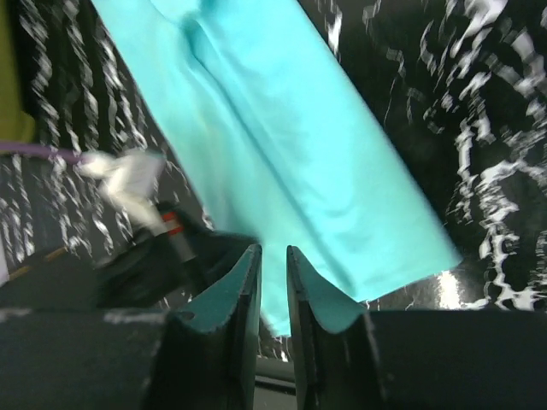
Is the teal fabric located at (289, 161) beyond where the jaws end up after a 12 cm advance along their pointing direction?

Yes.

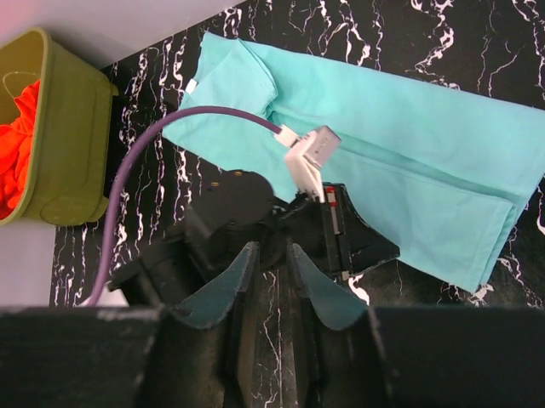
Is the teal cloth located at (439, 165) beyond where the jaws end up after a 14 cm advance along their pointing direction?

Yes.

